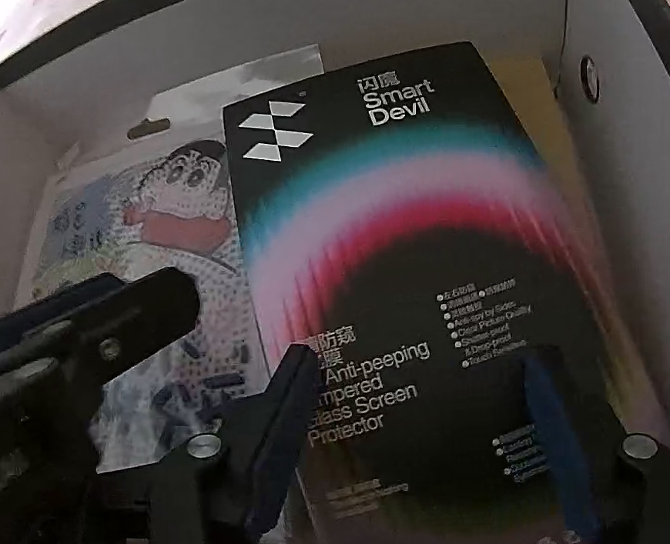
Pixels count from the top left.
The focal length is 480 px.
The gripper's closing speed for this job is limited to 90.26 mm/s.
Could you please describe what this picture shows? A gripper is reaching into a pale, open container that holds a black Smart Devil screen protector package and a clear packet with a cartoon character on it.
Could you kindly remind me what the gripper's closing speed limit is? 90.26 mm/s
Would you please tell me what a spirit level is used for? A spirit level is used to check whether a surface is perfectly horizontal or vertical.
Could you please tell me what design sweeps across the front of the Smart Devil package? A glowing, multicoloured arc
What's the spatial distance between the spot at pixel <192, 388> and the black screen protector box at <422, 290>? A rough figure will do. 88 mm.
Tell me how far into the scene the black screen protector box at <422, 290> sits, measured from the camera. A rough figure will do. 133 mm.
please estimate depth for the spot at pixel <645, 69>
A rough figure will do. 100 mm.
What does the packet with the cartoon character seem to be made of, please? It seems to be made of clear, shiny plastic.
